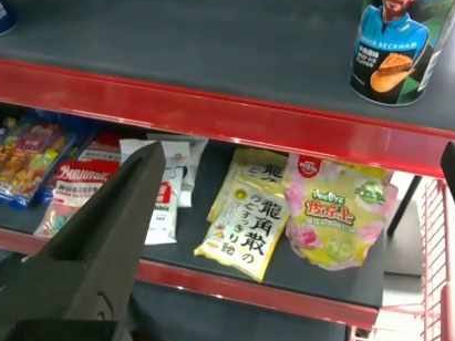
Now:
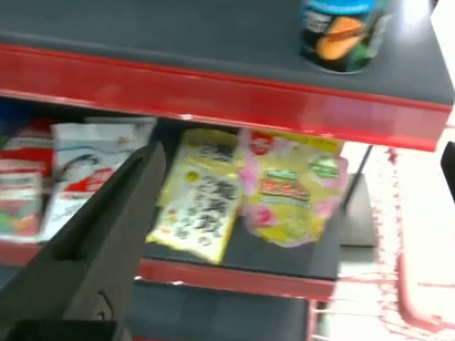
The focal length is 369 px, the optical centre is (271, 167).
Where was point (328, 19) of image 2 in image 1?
[377, 55]
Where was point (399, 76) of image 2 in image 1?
[449, 110]
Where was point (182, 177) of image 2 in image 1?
[230, 194]
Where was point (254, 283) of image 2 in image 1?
[295, 304]
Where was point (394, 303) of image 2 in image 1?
[437, 337]
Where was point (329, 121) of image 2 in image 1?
[375, 150]
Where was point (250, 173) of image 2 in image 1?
[296, 194]
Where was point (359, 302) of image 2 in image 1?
[402, 334]
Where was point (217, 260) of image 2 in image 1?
[260, 278]
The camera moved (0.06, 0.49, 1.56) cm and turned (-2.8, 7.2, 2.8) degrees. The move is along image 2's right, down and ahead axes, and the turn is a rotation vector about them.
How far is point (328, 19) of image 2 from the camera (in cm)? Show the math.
Match in image 1: (377, 55)
Lens distortion: small
With the camera's turn undone = (377, 55) rotated by (2.8, -7.2, -2.8) degrees = (324, 34)
Shift in y = 34 - 19 = 15 px
Pixels from centre = 34 - 167 = -133 px
Depth = (focal length · move down - pixels from centre · move ahead) / shift = (369 · 0.49 - (-133) · 1.56) / 15 = (180.81 - (-207.48)) / 15 = 388.29 / 15 = 25.9 cm
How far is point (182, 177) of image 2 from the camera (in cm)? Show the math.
Match in image 1: (230, 194)
Lens distortion: small
With the camera's turn undone = (230, 194) rotated by (2.8, -7.2, -2.8) degrees = (183, 179)
Shift in y = 179 - 177 = 2 px, too small to triangulate
Estimated depth ≈ 69.2 cm
